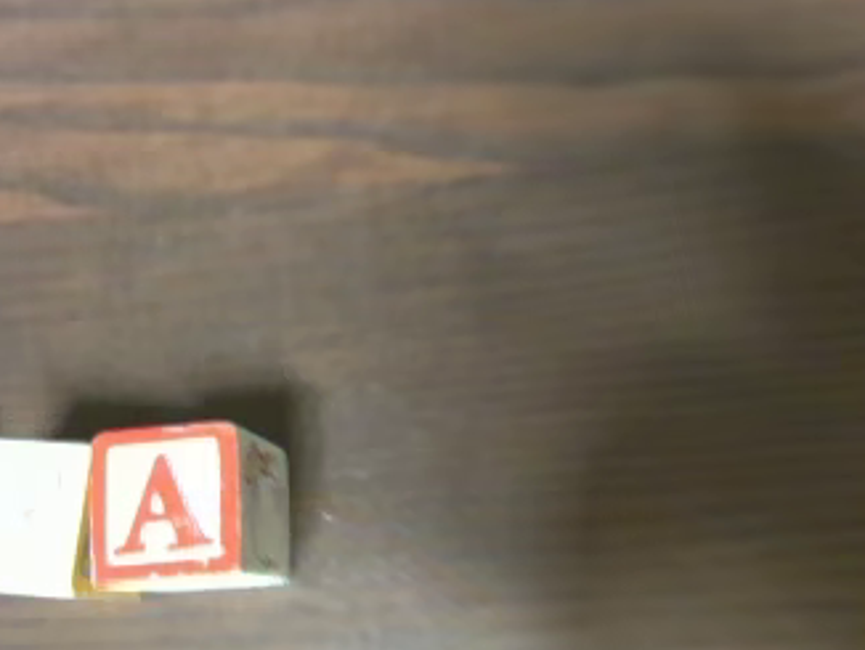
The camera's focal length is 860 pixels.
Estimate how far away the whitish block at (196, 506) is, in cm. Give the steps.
Actual size ≈ 3.8 cm
Edges: (94, 506), (287, 506)
Size in the image = 287 − 94 = 193 px
Distance = focal length × actual size ÷ size in the image = 860 × 3.8 ÷ 193 = 16.9 cm
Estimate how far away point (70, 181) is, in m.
0.21
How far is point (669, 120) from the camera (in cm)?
19.9
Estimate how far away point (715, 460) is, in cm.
18.5
